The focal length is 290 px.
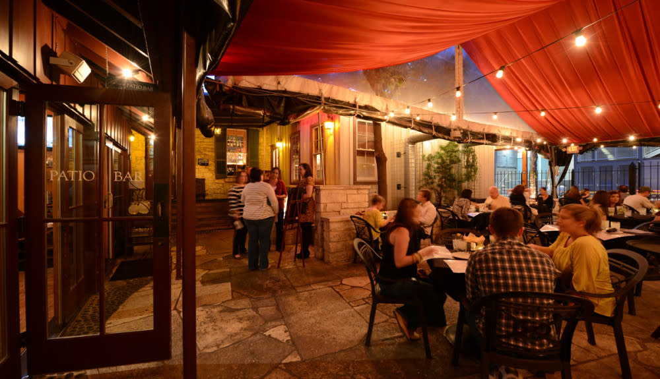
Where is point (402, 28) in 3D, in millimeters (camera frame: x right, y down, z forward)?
(744, -1658, 2951)

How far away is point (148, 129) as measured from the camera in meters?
5.08

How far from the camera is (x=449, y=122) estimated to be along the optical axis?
7.24m

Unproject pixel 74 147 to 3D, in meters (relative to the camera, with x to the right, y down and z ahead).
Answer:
(-2.57, -0.43, 2.88)

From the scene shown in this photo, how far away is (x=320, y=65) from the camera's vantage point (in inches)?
148

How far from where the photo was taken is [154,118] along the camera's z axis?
2.27m

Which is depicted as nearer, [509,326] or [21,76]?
[509,326]

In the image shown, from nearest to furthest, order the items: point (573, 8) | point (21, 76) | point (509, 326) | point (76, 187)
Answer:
point (509, 326)
point (21, 76)
point (76, 187)
point (573, 8)

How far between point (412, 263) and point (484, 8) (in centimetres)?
260

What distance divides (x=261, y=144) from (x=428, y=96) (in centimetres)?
704

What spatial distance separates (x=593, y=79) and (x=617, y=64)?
567 millimetres

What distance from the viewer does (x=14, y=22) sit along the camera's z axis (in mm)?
1842

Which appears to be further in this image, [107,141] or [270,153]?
[270,153]

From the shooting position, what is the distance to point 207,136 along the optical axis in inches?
198

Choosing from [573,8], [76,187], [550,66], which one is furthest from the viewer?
[550,66]

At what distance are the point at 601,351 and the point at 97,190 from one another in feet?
14.6

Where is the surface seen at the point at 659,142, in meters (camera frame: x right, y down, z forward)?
(10.30, -1.49, 8.97)

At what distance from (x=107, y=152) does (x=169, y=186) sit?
197 centimetres

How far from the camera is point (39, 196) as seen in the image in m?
2.10

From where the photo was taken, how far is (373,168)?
9.12 metres

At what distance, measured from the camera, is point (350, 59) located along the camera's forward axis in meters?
3.63

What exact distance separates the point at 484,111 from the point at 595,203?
5.40 metres

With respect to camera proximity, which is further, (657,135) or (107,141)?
(657,135)
